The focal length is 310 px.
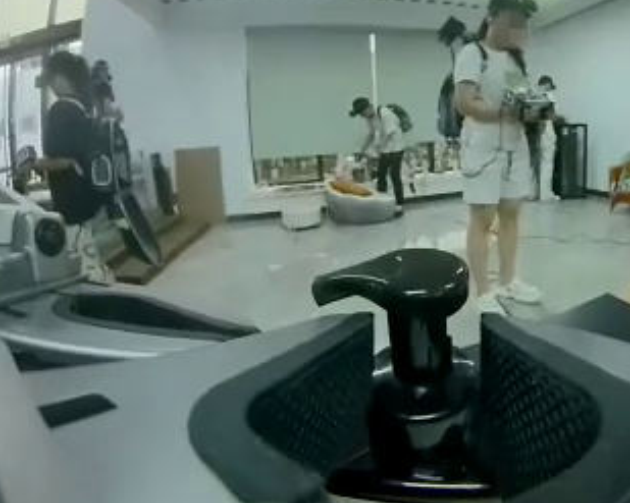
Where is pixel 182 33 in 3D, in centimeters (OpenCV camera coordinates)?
(-188.5, -257.8, 337.7)

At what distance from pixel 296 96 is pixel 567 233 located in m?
3.515

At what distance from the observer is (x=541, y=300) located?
144.1 cm

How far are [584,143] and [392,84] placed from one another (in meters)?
2.697

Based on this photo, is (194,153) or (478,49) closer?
(478,49)

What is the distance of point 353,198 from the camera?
3.290 meters

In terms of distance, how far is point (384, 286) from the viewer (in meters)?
0.100

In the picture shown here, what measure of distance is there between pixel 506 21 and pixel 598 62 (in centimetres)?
301.5

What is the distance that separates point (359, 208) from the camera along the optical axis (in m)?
3.280

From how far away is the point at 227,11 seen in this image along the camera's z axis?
3260 millimetres

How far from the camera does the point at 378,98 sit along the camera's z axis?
3.654m

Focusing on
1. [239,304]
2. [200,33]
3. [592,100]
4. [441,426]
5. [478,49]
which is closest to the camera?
[441,426]

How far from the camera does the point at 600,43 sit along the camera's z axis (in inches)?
79.40

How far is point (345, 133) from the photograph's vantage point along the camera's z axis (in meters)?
3.860

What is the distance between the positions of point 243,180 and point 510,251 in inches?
133.84

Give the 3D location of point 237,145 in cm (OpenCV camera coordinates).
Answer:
(-103.7, -129.6, 390.7)

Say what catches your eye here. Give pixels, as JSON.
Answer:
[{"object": "pump bottle", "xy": [418, 451]}]

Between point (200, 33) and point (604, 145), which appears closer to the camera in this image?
point (604, 145)
